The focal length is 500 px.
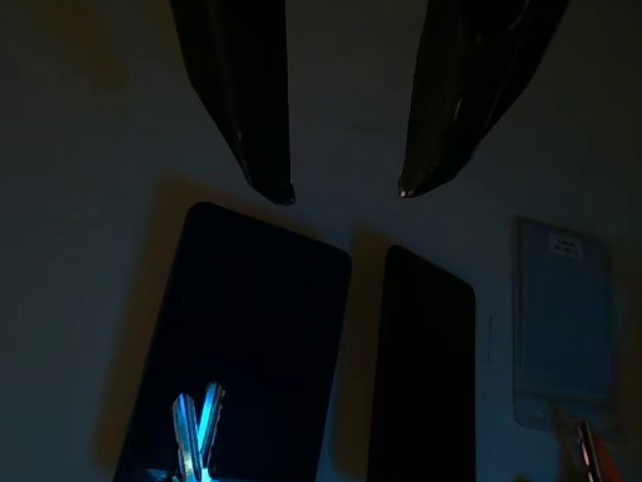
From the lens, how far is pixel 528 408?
0.225 metres

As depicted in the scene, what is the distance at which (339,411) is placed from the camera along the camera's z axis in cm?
18.5

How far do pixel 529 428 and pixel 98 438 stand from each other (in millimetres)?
179

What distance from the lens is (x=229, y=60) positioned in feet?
0.229

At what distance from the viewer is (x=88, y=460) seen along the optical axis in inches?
5.78

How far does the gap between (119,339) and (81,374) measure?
0.016 meters

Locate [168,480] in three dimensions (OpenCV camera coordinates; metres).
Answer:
(-0.045, 0.071, 0.142)

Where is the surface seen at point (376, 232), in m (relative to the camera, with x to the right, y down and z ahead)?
(0.024, -0.004, 0.216)

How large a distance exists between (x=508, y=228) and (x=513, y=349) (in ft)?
0.205

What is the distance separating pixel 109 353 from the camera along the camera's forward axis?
0.525ft

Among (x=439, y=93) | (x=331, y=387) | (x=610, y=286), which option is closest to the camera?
(x=439, y=93)

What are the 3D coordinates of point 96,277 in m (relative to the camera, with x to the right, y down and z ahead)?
(-0.078, 0.012, 0.169)

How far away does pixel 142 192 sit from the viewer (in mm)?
185

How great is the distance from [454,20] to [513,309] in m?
0.196

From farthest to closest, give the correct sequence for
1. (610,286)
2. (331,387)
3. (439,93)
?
(610,286)
(331,387)
(439,93)

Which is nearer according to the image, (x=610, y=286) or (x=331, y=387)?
(x=331, y=387)

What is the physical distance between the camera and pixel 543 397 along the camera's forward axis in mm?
231

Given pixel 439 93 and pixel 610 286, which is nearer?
pixel 439 93

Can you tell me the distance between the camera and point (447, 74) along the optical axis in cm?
7.9

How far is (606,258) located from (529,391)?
0.338 ft

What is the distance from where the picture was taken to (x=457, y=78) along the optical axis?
7.6 cm

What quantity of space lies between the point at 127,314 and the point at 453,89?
0.439ft
